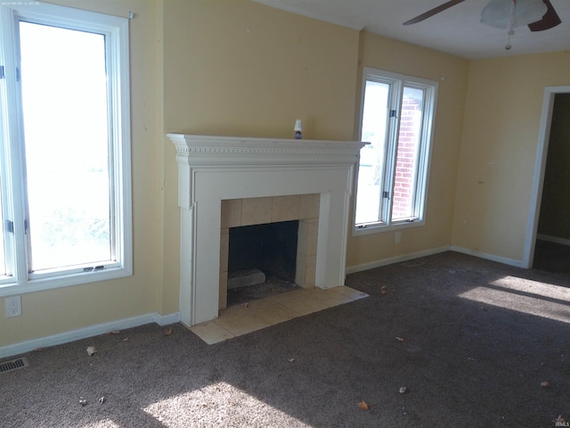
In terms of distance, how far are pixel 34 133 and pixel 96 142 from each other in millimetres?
361

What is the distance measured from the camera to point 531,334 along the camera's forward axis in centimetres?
326

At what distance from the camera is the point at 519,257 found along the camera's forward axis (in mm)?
5039

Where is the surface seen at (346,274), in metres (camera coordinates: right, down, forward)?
(0.62, 0.61, 4.44)

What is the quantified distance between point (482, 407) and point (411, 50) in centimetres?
352

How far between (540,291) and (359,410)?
2872mm

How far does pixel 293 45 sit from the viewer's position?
3.48 meters

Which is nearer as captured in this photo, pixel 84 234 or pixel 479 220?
pixel 84 234

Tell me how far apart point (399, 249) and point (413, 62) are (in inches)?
79.8

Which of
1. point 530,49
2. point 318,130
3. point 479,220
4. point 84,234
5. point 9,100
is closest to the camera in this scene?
point 9,100

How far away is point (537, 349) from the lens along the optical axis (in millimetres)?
3020

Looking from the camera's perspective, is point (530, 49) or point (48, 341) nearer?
point (48, 341)

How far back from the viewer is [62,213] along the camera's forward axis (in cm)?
279

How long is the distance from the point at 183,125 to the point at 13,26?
1.08 m

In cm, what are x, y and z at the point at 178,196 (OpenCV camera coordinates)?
(-74, -12, 305)

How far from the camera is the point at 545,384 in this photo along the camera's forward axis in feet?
8.44

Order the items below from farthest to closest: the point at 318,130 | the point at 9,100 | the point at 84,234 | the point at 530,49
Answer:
the point at 530,49 → the point at 318,130 → the point at 84,234 → the point at 9,100

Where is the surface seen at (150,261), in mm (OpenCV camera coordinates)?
(-953, 337, 3094)

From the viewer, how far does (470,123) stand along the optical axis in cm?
534

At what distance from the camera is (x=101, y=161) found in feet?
9.48

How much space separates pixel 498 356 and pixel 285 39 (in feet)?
9.02

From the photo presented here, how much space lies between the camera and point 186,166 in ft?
9.56

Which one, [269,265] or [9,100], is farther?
[269,265]
